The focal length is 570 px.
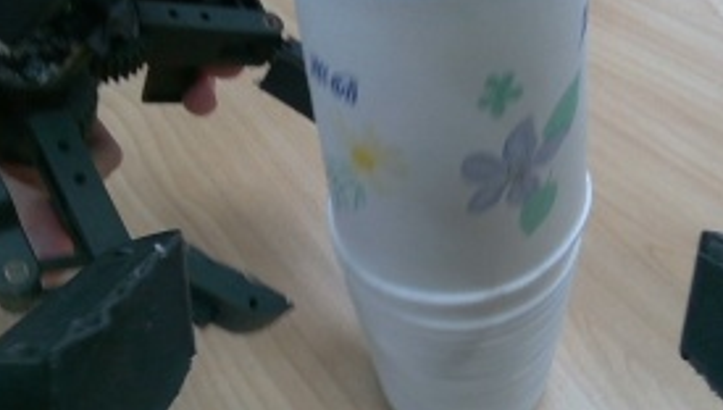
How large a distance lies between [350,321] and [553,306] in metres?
0.128

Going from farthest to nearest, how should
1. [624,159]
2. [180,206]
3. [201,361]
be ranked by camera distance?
[180,206]
[624,159]
[201,361]

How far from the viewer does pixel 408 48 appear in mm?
99

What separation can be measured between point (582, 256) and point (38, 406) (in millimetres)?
249

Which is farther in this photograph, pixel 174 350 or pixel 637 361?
pixel 637 361

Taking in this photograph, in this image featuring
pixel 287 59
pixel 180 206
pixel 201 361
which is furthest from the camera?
pixel 180 206

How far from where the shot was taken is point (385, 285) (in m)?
0.149

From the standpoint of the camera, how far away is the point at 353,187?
5.14 inches

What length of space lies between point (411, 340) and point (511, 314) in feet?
0.102

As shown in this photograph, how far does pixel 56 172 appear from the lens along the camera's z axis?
151mm

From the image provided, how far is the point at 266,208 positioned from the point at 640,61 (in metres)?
0.241

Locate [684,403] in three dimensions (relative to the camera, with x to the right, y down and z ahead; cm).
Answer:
(12.8, 7.8, 21.6)

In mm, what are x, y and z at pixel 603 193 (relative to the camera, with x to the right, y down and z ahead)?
(124, -6, 287)

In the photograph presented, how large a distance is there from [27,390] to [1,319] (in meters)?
0.287

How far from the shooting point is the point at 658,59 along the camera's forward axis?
0.343 metres

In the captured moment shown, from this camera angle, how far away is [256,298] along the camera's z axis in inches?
6.23

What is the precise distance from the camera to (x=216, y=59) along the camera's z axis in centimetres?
20.2

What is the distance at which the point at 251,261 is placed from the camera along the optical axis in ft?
0.973

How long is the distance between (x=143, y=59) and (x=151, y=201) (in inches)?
6.64

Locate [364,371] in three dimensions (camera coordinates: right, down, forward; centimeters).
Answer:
(0.1, 7.3, 24.8)

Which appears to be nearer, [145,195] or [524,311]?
[524,311]

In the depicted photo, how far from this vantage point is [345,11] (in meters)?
0.099

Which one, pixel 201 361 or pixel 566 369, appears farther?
pixel 201 361
